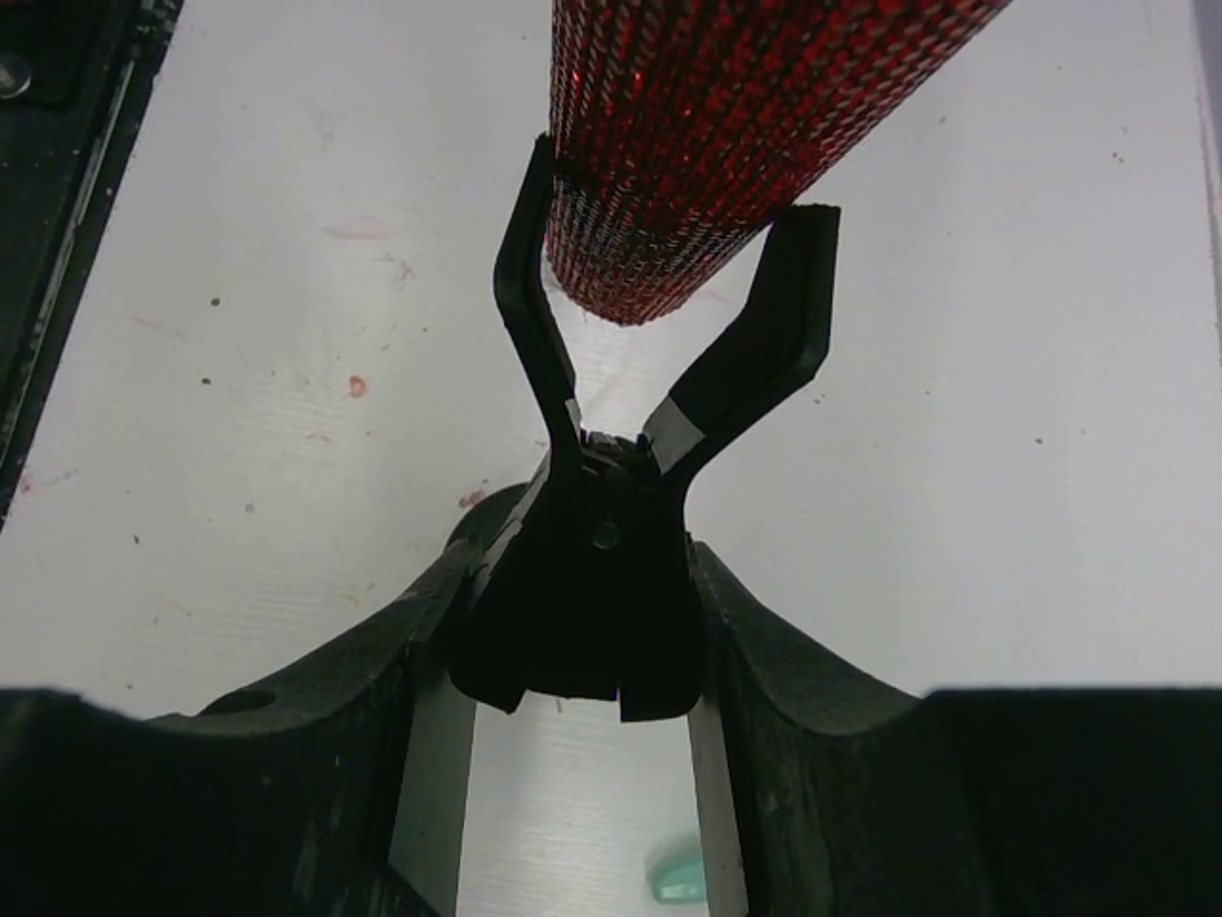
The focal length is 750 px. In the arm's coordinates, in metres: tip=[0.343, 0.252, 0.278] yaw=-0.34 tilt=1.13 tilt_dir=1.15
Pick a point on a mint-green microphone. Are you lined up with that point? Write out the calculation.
Mint-green microphone: pixel (678, 875)
Spot straight below the gripper: (585, 561)
Error right in the picture ~ 0.072 m
Error up in the picture ~ -0.122 m
Picture right, in the arm's axes = (cos(yaw), sin(yaw)) = (cos(-0.34), sin(-0.34)) = (0.943, -0.333)
Picture up, in the arm's axes = (-sin(yaw), cos(yaw)) = (0.333, 0.943)
Move = error right * picture right + error up * picture up = 0.072 * (0.943, -0.333) + (-0.122) * (0.333, 0.943) = (0.027, -0.139) m
Target = tip + move = (0.343, 0.252) + (0.027, -0.139) = (0.370, 0.113) m
Length of the move = sqrt(0.027**2 + (-0.139)**2) = 0.142 m
Lined up (within 0.02 m)? 0.142 >= 0.02, so no
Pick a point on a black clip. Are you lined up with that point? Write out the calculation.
Black clip: pixel (592, 593)
Spot straight below the gripper: (585, 561)
Error right in the picture ~ -0.002 m
Error up in the picture ~ -0.009 m
Picture right, in the arm's axes = (cos(yaw), sin(yaw)) = (cos(-0.34), sin(-0.34)) = (0.943, -0.333)
Picture up, in the arm's axes = (-sin(yaw), cos(yaw)) = (0.333, 0.943)
Move = error right * picture right + error up * picture up = -0.002 * (0.943, -0.333) + (-0.009) * (0.333, 0.943) = (-0.005, -0.008) m
Target = tip + move = (0.343, 0.252) + (-0.005, -0.008) = (0.338, 0.244) m
Length of the move = sqrt((-0.005)**2 + (-0.008)**2) = 0.009 m
Lined up (within 0.02 m)? 0.009 < 0.02, so yes
